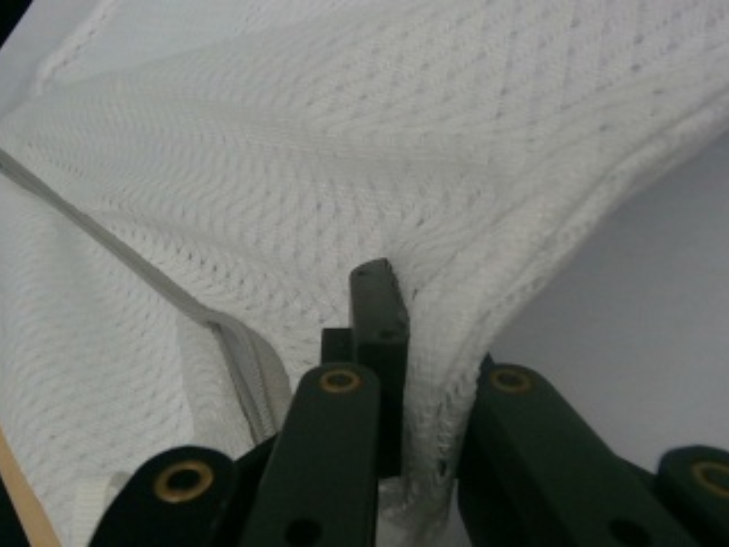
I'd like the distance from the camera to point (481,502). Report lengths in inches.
about 2.6in
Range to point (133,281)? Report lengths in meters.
about 0.198m
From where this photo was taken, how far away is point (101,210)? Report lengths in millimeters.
about 224mm
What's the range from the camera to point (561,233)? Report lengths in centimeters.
about 9.0cm
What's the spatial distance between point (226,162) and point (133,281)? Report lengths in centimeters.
about 6.2cm
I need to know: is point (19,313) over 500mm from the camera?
no
